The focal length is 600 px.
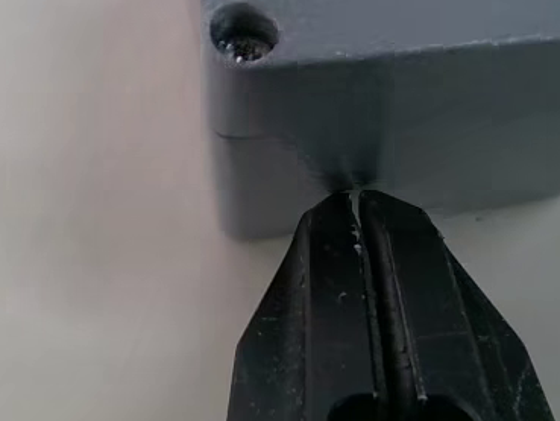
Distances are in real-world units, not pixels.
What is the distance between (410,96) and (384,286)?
2.4 centimetres

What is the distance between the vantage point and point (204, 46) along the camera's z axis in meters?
0.066

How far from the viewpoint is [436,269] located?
70 mm

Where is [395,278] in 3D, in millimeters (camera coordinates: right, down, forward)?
(13, 8, 69)

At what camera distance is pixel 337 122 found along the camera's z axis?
0.077 m

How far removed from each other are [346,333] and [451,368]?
11 mm

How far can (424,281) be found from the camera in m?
0.068

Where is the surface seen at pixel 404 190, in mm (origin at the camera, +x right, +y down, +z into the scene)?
(22, -4, 104)

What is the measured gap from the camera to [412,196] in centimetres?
10.7

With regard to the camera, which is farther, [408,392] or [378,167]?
[378,167]

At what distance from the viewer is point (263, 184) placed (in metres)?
0.093

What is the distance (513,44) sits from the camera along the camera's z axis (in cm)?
6.7

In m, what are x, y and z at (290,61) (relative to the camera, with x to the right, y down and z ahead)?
(0.001, -0.016, 0.064)

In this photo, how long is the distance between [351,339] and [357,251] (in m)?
0.014

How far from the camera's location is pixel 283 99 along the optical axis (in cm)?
7.0

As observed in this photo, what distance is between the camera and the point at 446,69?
6.9cm

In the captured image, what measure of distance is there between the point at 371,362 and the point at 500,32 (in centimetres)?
3.9
